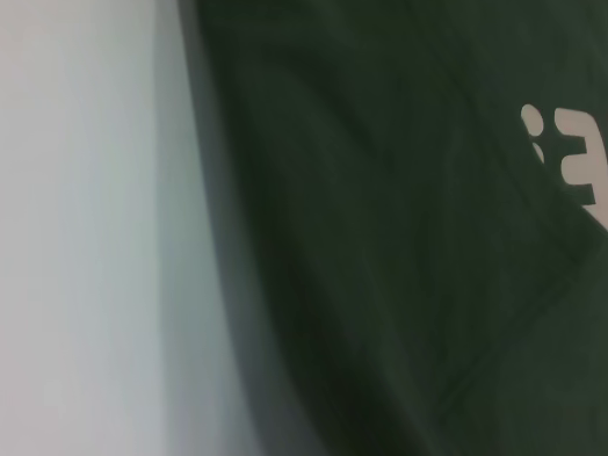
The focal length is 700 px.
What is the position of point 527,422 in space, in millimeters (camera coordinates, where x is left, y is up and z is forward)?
(-76, -67, 247)

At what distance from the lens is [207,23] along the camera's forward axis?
206 mm

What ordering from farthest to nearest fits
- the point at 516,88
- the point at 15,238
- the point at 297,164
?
1. the point at 516,88
2. the point at 297,164
3. the point at 15,238

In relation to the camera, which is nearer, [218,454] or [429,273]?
[218,454]

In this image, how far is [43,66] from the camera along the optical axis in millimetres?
178

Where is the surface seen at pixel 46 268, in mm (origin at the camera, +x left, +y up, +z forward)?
(62, -10, 168)

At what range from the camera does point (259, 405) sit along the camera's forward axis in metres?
0.193

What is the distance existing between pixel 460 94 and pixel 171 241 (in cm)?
13.0

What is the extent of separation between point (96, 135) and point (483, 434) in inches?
6.05

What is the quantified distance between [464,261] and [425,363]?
41mm

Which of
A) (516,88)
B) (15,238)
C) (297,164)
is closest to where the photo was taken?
(15,238)

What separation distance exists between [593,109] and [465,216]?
4.18 inches

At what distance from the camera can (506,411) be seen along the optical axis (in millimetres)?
242

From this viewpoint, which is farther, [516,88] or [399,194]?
[516,88]

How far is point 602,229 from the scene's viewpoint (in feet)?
0.983

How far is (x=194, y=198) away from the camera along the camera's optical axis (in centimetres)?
19.5

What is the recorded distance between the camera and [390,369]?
20.8cm

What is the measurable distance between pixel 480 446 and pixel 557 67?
164 mm

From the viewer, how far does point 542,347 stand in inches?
10.22

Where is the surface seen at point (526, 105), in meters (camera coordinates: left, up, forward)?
(-0.088, 0.049, 0.288)

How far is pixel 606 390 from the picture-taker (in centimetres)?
27.6

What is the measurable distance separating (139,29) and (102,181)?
1.83 inches

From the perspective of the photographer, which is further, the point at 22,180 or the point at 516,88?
the point at 516,88
